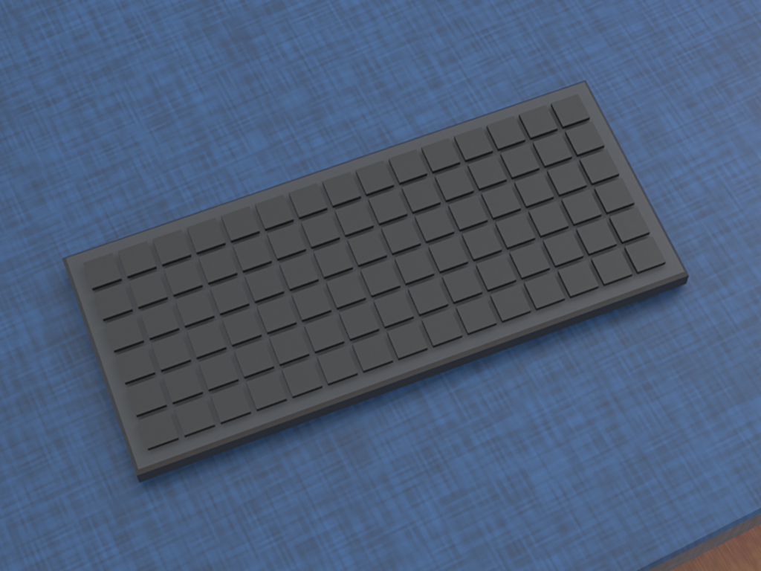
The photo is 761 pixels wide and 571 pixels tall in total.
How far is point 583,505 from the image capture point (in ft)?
2.746

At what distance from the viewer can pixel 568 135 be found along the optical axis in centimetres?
91.3

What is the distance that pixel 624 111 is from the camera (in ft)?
3.082

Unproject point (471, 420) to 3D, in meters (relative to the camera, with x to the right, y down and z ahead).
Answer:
(0.046, 0.068, 0.858)

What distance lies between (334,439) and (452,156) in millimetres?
168

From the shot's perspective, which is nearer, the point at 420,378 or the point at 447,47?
the point at 420,378

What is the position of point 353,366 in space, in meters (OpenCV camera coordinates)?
(-0.014, 0.041, 0.854)

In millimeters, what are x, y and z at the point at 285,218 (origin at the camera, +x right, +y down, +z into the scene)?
(-50, -35, 892)

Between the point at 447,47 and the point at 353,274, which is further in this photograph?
the point at 447,47

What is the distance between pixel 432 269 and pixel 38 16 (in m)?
0.284

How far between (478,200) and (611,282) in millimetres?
83

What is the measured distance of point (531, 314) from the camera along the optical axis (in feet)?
2.850

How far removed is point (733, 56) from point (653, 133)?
0.070 meters

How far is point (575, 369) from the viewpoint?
0.870 metres

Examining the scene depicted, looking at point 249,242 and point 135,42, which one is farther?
point 135,42

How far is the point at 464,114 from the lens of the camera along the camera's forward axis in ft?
3.083

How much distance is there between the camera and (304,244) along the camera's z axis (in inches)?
34.99

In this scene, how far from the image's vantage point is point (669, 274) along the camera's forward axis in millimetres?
878

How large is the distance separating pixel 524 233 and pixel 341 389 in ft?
0.421

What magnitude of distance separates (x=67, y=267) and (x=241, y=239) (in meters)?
0.092

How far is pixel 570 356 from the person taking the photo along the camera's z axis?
2.865 feet
